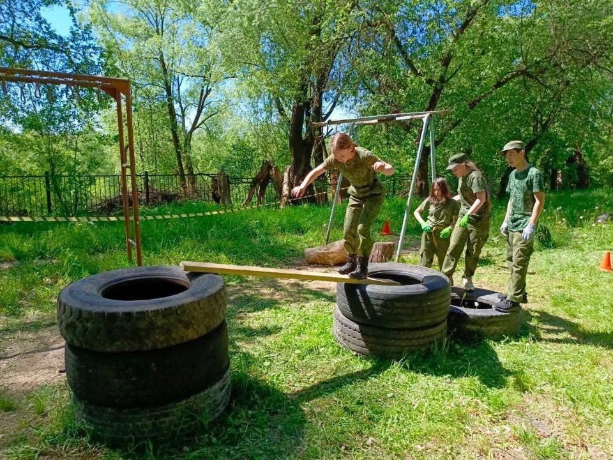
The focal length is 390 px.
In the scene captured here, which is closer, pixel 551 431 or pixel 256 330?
pixel 551 431

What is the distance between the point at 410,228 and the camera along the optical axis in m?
10.7

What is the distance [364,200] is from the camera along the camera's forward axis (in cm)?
393

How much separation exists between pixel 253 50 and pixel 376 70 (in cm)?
571

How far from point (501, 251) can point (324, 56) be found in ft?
27.8

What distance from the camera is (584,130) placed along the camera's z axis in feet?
52.6

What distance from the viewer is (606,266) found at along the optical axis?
6.64m

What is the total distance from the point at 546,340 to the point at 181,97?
2910cm

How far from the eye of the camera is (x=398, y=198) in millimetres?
14633

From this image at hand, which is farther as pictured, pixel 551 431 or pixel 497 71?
pixel 497 71

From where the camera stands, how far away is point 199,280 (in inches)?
120

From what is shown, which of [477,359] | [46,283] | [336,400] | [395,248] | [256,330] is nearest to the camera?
[336,400]

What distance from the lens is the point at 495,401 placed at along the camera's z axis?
296cm

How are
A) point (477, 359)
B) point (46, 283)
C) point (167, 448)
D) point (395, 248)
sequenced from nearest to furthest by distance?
point (167, 448)
point (477, 359)
point (46, 283)
point (395, 248)

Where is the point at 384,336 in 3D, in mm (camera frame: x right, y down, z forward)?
(728, 998, 3623)

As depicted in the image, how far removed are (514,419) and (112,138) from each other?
45.1ft

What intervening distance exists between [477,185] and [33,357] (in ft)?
17.1

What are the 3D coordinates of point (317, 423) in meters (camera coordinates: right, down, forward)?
(0.08, 1.38, 2.76)

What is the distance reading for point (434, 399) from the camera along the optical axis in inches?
118

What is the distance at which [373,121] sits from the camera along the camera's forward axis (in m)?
7.36

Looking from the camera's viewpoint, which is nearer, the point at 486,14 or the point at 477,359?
the point at 477,359

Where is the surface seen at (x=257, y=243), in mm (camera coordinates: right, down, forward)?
(-1072, 297, 8359)

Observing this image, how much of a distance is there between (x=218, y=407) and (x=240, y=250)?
16.7 ft
